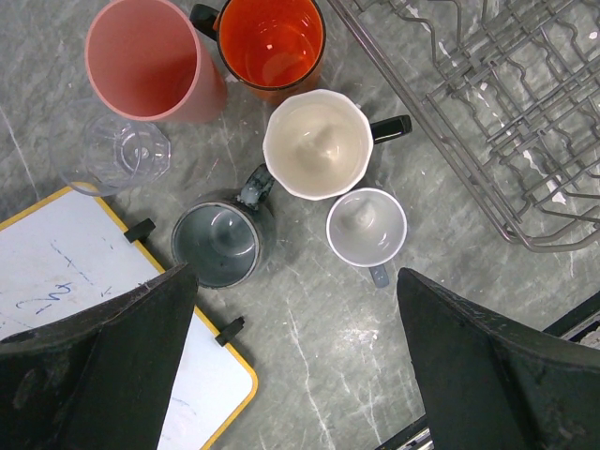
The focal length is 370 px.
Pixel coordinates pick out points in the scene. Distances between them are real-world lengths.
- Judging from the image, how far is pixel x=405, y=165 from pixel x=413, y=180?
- 1.8 cm
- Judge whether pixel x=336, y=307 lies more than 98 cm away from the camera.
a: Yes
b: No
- b
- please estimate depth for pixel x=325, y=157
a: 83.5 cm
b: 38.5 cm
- b
